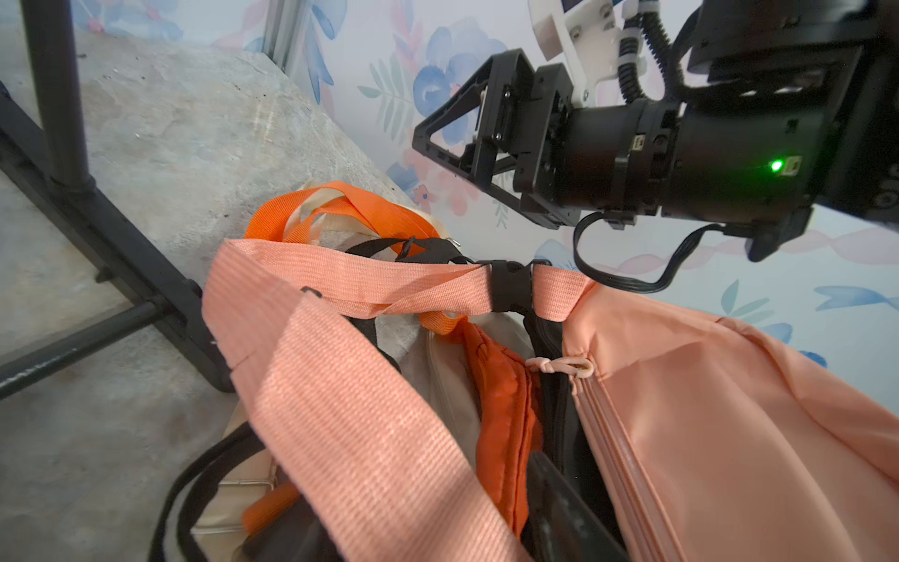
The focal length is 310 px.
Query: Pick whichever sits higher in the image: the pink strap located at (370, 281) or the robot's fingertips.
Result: the pink strap located at (370, 281)
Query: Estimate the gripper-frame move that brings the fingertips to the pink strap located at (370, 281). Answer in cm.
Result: 6.0 to the left, then 2.6 down, then 17.0 forward
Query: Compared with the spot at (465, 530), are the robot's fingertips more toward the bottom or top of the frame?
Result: top
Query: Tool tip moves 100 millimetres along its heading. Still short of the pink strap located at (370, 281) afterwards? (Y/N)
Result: Y
